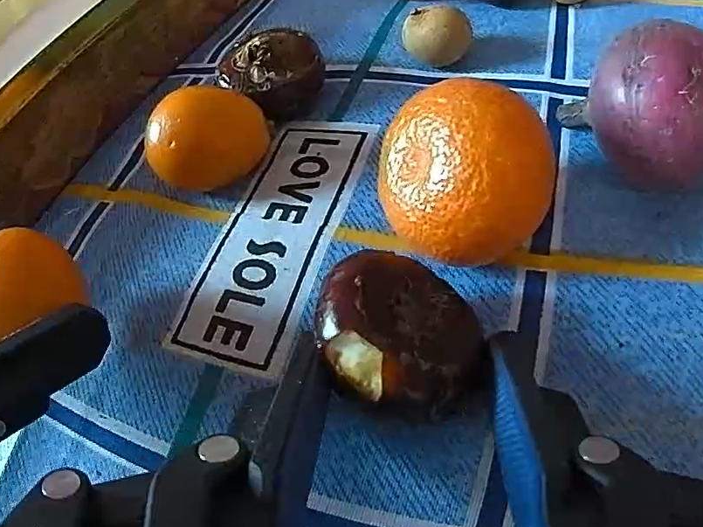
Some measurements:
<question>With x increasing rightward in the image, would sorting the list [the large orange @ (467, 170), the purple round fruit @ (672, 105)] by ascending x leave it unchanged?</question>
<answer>Yes</answer>
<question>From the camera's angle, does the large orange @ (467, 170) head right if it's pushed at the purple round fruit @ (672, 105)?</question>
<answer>Yes</answer>
